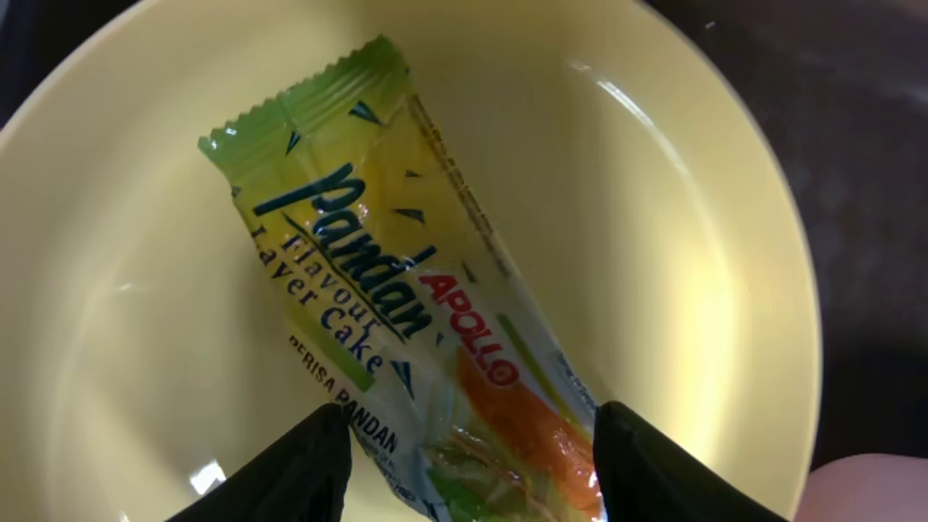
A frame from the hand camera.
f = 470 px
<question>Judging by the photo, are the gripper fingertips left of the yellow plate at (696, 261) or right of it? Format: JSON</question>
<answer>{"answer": "left"}</answer>
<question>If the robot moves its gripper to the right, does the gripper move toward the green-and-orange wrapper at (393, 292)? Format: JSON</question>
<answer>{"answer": false}</answer>
